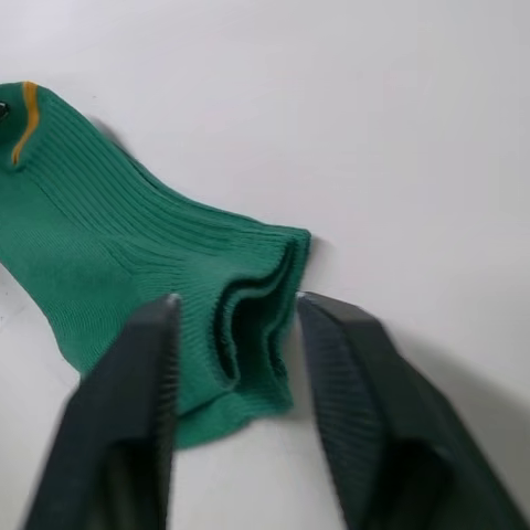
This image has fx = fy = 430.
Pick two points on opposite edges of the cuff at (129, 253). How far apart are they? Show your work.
Real span ≈ 8.1 cm
Edges: (69, 363), (167, 185)
Apparent span = √((167 − 69)² + (363 − 185)²) = 203 px
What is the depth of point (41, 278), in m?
0.185
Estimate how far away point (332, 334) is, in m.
0.079
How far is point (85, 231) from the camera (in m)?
0.187
